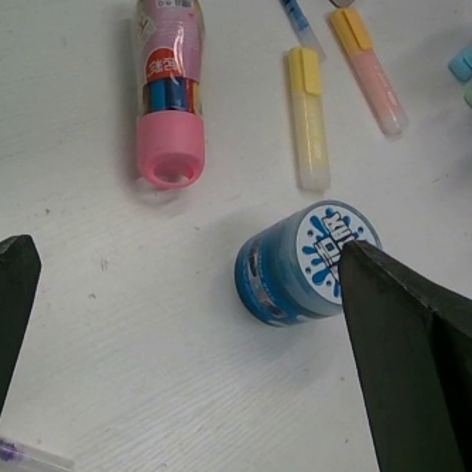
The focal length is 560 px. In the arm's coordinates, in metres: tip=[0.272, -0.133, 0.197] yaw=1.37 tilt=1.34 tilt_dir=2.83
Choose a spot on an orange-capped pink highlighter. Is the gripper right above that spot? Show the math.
Orange-capped pink highlighter: at (346, 20)
Where the gripper would land: (56, 348)
Offset right in the image ≈ 0.209 m
Offset up in the image ≈ 0.281 m
Image right, in the arm's axes = (cos(yaw), sin(yaw)) = (cos(1.37), sin(1.37)) = (0.199, 0.980)
Image up, in the arm's axes = (-sin(yaw), cos(yaw)) = (-0.980, 0.199)
Move = offset right × image right + offset up × image up = 0.209 × (0.199, 0.980) + 0.281 × (-0.980, 0.199) = (-0.234, 0.261) m
New position = tip + move = (0.272, -0.133) + (-0.234, 0.261) = (0.038, 0.128) m
Distance to move = √((-0.234)² + 0.261²) = 0.351 m
Lined up (within 0.02 m)? 0.351 ≥ 0.02, so no
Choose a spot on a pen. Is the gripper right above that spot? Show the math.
Pen: at (303, 27)
Where the gripper would land: (56, 348)
Offset right in the image ≈ 0.170 m
Offset up in the image ≈ 0.267 m
Image right, in the arm's axes = (cos(yaw), sin(yaw)) = (cos(1.37), sin(1.37)) = (0.199, 0.980)
Image up, in the arm's axes = (-sin(yaw), cos(yaw)) = (-0.980, 0.199)
Move = offset right × image right + offset up × image up = 0.170 × (0.199, 0.980) + 0.267 × (-0.980, 0.199) = (-0.228, 0.220) m
New position = tip + move = (0.272, -0.133) + (-0.228, 0.220) = (0.044, 0.087) m
Distance to move = √((-0.228)² + 0.220²) = 0.317 m
Lined up (within 0.02 m)? 0.317 ≥ 0.02, so no
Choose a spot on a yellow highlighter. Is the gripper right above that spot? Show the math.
Yellow highlighter: at (303, 60)
Where the gripper would land: (56, 348)
Offset right in the image ≈ 0.159 m
Offset up in the image ≈ 0.224 m
Image right, in the arm's axes = (cos(yaw), sin(yaw)) = (cos(1.37), sin(1.37)) = (0.199, 0.980)
Image up, in the arm's axes = (-sin(yaw), cos(yaw)) = (-0.980, 0.199)
Move = offset right × image right + offset up × image up = 0.159 × (0.199, 0.980) + 0.224 × (-0.980, 0.199) = (-0.188, 0.200) m
New position = tip + move = (0.272, -0.133) + (-0.188, 0.200) = (0.084, 0.067) m
Distance to move = √((-0.188)² + 0.200²) = 0.274 m
Lined up (within 0.02 m)? 0.274 ≥ 0.02, so no
